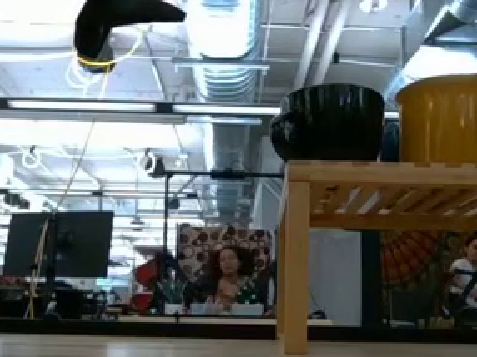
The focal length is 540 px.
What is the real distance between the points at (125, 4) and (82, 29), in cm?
5.1
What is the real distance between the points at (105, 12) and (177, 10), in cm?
7.0
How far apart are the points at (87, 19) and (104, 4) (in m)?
0.031
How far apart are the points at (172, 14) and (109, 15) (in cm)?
6.2
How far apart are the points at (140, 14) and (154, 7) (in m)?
0.016
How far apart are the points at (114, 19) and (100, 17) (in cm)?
1.8
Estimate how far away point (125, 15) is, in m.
0.531
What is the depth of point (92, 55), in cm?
56.9
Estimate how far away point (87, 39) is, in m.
0.552
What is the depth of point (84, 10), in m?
0.554
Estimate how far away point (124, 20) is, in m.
0.536
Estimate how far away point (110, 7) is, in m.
0.526
